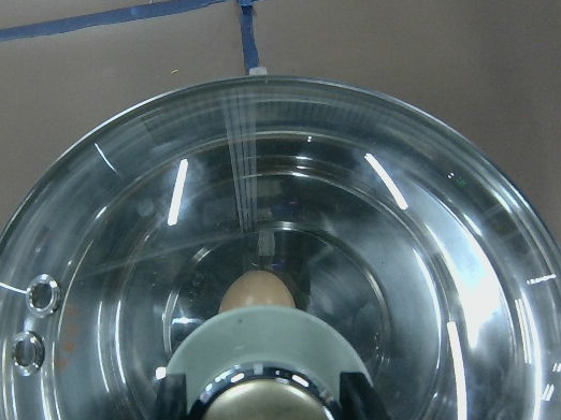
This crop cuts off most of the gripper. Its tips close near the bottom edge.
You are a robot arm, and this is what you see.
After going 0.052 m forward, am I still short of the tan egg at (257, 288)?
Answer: Yes.
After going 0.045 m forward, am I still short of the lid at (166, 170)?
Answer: Yes.
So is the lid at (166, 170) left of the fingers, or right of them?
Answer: Left.
